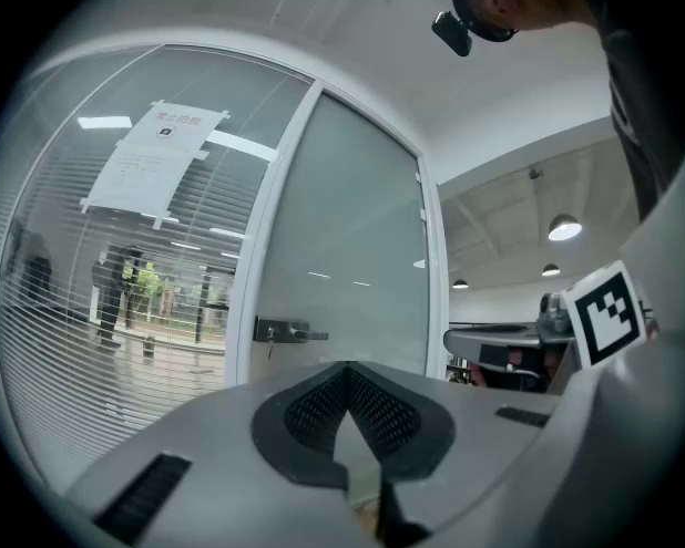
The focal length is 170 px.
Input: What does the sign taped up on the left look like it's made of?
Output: White paper
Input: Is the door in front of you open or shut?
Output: The door looks shut.
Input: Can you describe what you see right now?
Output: I see an office-like space with a frosted door, a glass partition with blinds and a taped-up paper notice, hanging lamps to the right, and a gripper in front of me.
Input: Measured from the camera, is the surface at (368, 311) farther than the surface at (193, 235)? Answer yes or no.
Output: Yes.
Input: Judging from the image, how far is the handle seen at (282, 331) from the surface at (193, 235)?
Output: 37.4 cm.
